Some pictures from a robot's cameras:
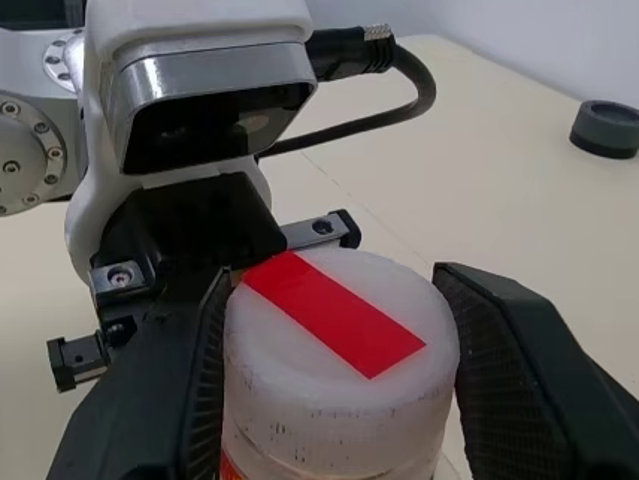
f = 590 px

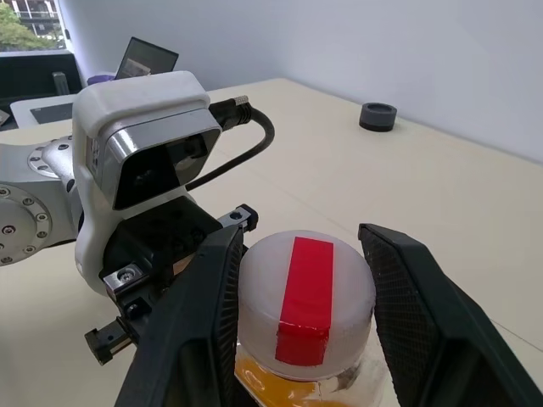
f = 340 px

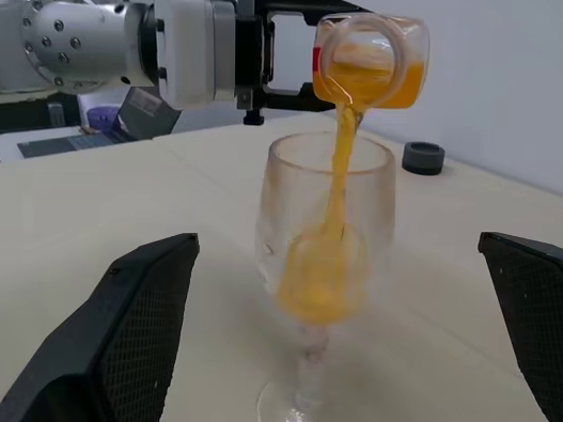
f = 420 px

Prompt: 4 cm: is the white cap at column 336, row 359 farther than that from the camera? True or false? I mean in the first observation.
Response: true

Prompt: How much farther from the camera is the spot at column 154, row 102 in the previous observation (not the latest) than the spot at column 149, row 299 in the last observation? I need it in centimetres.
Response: 4 cm

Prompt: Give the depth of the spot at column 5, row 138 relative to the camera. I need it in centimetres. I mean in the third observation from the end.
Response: approximately 19 cm

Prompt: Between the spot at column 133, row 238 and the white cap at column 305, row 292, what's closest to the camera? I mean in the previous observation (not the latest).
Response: the white cap at column 305, row 292

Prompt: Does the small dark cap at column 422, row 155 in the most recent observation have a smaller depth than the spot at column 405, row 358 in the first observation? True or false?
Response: false

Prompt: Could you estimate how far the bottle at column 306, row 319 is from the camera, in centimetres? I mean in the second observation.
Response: approximately 8 cm

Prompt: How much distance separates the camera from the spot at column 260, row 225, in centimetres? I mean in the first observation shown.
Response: approximately 17 cm

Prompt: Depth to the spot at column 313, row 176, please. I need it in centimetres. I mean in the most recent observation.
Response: approximately 19 cm

